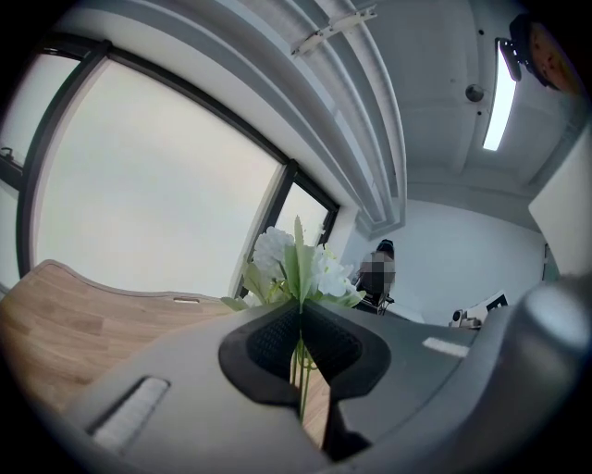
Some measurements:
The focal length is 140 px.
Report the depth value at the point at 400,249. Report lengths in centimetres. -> around 199.7 cm
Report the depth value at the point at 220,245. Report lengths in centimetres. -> around 92.6 cm
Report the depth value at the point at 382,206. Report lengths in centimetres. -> around 181.9 cm
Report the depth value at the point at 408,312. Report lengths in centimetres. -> around 146.6 cm
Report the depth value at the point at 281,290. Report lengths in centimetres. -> around 10.6 cm
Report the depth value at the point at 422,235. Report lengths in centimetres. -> around 182.1 cm
